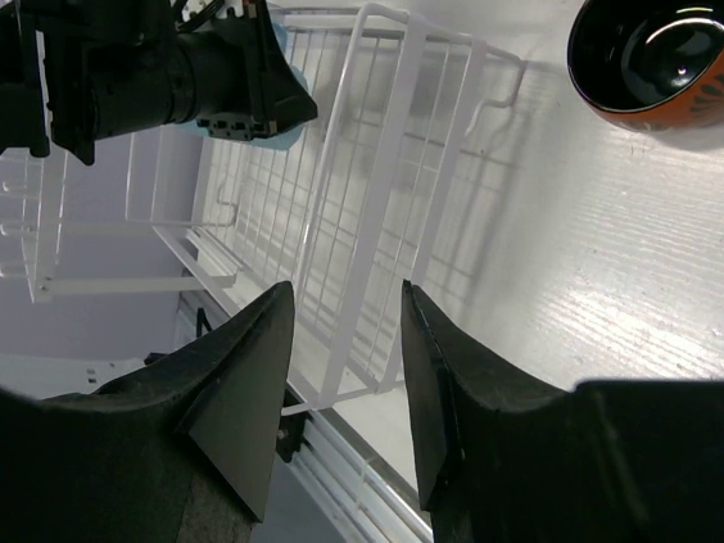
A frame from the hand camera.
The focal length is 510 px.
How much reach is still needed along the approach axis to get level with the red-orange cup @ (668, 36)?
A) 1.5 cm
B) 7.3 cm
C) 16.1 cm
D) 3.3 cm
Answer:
C
